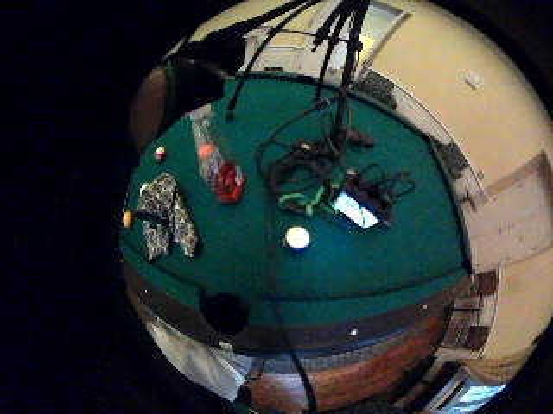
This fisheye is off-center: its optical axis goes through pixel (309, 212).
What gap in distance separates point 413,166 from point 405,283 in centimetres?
54.2

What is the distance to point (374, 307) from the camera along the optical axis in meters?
0.271

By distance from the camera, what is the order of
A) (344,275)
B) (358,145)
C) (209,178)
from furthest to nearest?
(358,145)
(344,275)
(209,178)

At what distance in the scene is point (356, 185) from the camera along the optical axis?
0.898ft

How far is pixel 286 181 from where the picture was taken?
35.6 centimetres

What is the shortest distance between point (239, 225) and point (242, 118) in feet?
1.507

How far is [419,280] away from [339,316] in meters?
0.319

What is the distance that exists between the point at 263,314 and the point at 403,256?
42.9 centimetres

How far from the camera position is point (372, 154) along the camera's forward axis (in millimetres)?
467

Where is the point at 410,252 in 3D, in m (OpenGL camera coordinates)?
(0.338, -0.138, -0.356)

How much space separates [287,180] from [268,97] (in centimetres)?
55.9

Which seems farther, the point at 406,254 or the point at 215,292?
the point at 406,254

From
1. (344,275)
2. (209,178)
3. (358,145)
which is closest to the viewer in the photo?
(209,178)

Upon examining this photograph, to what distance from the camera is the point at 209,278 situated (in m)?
0.236

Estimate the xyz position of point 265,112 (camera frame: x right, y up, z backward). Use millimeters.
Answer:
(-192, 431, -461)

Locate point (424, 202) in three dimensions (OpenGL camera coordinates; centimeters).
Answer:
(50.0, 4.0, -44.9)

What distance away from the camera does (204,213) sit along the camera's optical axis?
281mm

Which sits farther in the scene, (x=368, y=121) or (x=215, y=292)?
(x=368, y=121)

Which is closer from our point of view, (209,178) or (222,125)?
(209,178)

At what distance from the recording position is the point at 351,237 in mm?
339

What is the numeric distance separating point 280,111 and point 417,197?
0.700 meters

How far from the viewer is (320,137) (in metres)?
0.454

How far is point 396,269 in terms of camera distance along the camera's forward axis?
12.92 inches
